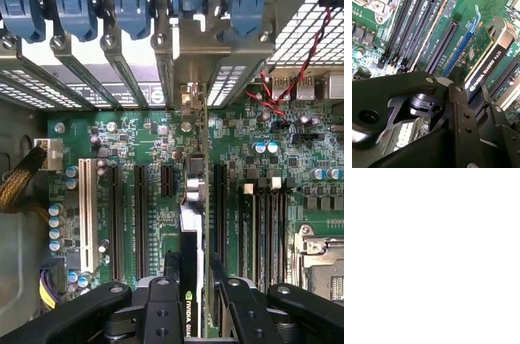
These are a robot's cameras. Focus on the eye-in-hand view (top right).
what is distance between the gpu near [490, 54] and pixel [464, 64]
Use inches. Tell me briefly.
They're about 1.4 in apart.

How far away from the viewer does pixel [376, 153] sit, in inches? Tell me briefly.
About 2.7 in from the camera.

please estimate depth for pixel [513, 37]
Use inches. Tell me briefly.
Somewhere near 4.7 in.

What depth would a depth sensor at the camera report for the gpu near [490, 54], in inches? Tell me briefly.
About 5.0 in from the camera.

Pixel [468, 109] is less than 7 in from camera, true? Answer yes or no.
yes

